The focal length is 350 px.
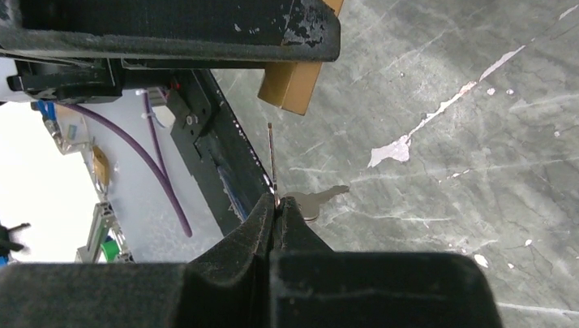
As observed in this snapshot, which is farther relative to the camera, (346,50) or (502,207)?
(346,50)

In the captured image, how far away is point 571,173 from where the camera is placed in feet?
0.534

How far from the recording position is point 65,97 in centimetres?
31.1

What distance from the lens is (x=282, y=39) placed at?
0.328 ft

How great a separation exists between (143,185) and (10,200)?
2309 mm

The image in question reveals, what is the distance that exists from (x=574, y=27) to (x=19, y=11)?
19.9cm

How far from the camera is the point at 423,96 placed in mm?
207

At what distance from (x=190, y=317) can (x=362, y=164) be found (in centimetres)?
22.3

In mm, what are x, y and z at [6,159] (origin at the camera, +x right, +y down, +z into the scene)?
(-1887, -30, 2347)

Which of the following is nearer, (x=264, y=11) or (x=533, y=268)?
(x=264, y=11)

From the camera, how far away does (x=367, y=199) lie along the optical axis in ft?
0.830

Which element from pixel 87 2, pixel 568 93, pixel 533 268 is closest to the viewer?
pixel 87 2

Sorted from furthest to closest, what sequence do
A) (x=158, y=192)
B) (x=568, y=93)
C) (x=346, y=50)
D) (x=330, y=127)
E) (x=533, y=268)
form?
(x=158, y=192)
(x=330, y=127)
(x=346, y=50)
(x=533, y=268)
(x=568, y=93)

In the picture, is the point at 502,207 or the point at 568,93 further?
the point at 502,207

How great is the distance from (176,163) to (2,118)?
262.2 cm

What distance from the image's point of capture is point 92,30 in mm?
87

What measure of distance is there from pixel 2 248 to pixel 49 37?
259.5 centimetres

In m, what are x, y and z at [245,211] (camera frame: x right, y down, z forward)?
(-0.047, 0.050, 0.372)

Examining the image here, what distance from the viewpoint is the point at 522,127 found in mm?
173

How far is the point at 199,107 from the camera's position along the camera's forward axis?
0.378m

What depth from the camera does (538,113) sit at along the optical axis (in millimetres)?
167

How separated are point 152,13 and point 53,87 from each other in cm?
26.7

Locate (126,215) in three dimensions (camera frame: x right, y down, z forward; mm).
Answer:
(-313, 99, 679)
